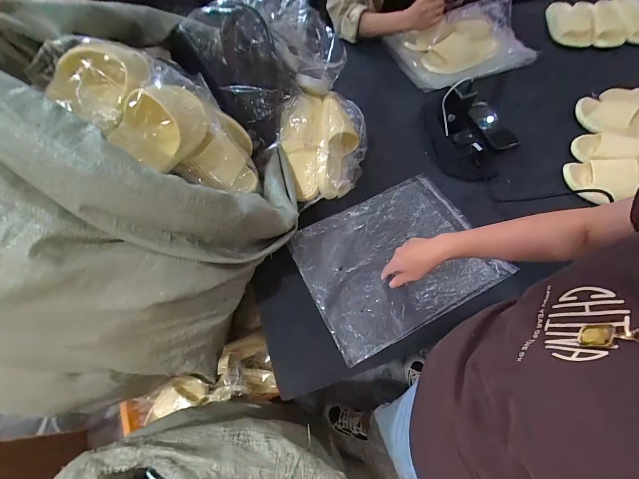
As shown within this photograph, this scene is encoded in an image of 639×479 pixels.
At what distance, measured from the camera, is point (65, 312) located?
15.56 inches

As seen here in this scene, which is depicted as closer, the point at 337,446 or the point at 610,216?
the point at 610,216

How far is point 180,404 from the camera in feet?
2.651

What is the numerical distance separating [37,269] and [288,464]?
430 millimetres

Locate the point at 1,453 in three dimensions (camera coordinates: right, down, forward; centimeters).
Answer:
(-85.2, 57.5, 81.7)

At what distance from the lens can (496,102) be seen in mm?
989

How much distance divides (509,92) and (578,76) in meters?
0.326

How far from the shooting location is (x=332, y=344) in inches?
22.30

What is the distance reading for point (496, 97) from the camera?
0.991 metres

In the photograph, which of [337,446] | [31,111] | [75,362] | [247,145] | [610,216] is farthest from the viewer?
[337,446]

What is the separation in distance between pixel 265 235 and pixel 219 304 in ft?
0.493

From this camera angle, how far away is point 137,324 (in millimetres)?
445

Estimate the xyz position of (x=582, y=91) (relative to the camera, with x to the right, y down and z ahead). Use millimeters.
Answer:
(966, -542, 1117)

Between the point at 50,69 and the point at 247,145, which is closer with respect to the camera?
the point at 50,69

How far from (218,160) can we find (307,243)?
24.7 cm

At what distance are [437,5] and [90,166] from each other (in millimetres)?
1306

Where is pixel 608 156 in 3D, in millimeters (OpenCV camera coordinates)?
(748, -215, 788)

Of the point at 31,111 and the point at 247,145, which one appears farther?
the point at 247,145

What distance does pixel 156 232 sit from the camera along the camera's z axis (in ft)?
1.364

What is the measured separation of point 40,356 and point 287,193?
470 mm

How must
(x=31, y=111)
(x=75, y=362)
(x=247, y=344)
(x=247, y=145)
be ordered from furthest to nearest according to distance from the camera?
(x=247, y=344)
(x=247, y=145)
(x=75, y=362)
(x=31, y=111)

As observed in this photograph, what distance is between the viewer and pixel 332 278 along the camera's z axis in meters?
0.630

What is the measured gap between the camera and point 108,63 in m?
0.450
